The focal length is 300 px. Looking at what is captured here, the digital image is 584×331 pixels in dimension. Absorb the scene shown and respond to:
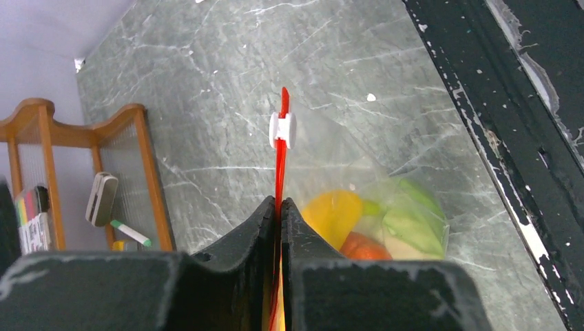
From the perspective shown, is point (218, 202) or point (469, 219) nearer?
point (469, 219)

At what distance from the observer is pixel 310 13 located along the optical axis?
15.28 inches

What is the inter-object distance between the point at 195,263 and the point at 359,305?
0.063 ft

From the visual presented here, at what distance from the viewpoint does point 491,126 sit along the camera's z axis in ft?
0.93

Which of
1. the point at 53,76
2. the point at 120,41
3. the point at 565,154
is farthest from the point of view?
the point at 53,76

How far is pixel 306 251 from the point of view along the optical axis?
0.08 m

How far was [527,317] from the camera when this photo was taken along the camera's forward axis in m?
0.27

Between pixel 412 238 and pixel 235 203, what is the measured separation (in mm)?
258

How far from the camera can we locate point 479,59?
0.944 ft

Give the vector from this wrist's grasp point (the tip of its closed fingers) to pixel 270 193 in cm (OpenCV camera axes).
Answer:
(-2.2, 1.9, 26.8)

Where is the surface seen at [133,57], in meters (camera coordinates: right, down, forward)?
(-0.321, -0.224, 0.601)

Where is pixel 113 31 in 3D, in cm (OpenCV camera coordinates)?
(-39.1, -29.8, 64.6)

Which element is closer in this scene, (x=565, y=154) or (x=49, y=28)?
(x=565, y=154)

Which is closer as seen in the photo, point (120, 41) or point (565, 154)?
point (565, 154)

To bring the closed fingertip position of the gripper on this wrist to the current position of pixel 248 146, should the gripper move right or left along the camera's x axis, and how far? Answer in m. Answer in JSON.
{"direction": "left", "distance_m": 0.056}

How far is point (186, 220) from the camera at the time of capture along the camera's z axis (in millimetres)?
508

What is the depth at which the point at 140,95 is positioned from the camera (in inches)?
23.05

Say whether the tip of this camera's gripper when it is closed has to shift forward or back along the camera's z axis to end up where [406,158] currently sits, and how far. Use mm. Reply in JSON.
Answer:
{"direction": "forward", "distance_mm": 174}

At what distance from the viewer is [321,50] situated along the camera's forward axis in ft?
1.24

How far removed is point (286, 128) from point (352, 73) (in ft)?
0.83

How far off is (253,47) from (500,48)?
30.6 centimetres

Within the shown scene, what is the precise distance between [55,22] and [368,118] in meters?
0.73

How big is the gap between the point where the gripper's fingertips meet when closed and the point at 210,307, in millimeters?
108

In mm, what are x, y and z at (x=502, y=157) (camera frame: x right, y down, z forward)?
(200, -9, 279)

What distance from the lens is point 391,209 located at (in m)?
0.31

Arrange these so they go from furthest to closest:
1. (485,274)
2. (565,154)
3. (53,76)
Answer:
1. (53,76)
2. (485,274)
3. (565,154)

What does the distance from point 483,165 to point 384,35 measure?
177 millimetres
